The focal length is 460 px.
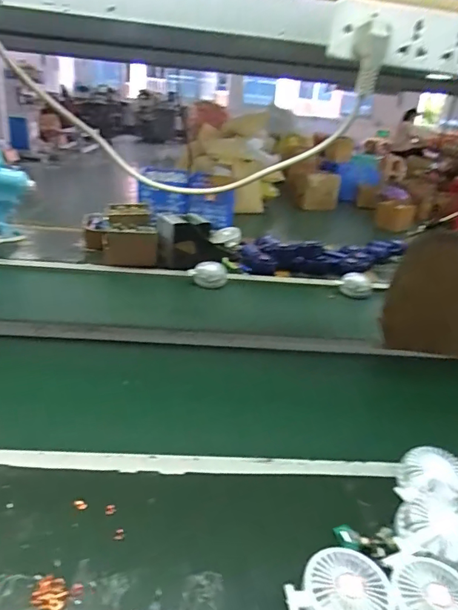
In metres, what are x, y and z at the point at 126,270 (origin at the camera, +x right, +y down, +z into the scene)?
(-0.290, -0.097, 1.313)

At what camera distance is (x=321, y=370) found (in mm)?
932

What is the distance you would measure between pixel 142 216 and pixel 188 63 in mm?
499

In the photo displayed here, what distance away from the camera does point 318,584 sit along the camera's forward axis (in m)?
0.480

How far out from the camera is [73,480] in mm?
608

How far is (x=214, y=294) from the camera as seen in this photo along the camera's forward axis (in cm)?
124.5

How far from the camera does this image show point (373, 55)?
431 millimetres

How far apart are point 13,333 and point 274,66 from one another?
2.626 ft

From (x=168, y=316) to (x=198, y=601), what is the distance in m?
0.730

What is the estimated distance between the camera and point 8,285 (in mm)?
1200

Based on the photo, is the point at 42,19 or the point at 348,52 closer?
the point at 348,52

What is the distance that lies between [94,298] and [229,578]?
803 millimetres

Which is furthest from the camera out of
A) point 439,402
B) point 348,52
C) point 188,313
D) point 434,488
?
point 188,313

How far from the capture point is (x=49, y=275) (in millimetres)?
1275

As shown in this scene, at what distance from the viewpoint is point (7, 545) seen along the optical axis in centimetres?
52.1

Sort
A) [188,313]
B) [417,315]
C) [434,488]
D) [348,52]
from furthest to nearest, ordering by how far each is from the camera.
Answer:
1. [188,313]
2. [417,315]
3. [434,488]
4. [348,52]

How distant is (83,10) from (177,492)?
559mm

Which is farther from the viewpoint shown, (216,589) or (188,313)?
(188,313)

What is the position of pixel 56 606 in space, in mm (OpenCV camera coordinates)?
(-174, 305, 469)

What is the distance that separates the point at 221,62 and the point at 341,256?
2.272 ft

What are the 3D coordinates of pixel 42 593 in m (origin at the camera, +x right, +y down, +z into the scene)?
(-0.192, 0.296, 0.477)

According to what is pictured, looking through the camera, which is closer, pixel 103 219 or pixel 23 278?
pixel 23 278

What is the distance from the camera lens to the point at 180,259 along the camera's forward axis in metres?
1.358
